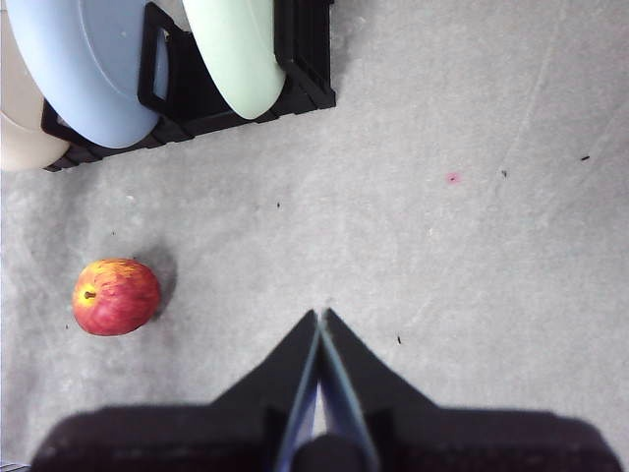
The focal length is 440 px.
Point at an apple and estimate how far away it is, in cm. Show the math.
Position in the image: (117, 296)
Edge pixels: (116, 259), (116, 335)
Size in pixels = 335 - 259 = 76 px
True size ~ 7.2 cm
Distance = focal length * true size / size in pixels = 440 * 7.2 / 76 = 41.7 cm
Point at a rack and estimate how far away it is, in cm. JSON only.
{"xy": [304, 60], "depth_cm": 35.3}
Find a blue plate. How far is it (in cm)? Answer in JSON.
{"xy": [84, 70], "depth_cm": 34.8}
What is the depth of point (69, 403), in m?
0.49
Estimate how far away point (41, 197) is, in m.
0.57
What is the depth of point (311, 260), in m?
0.39
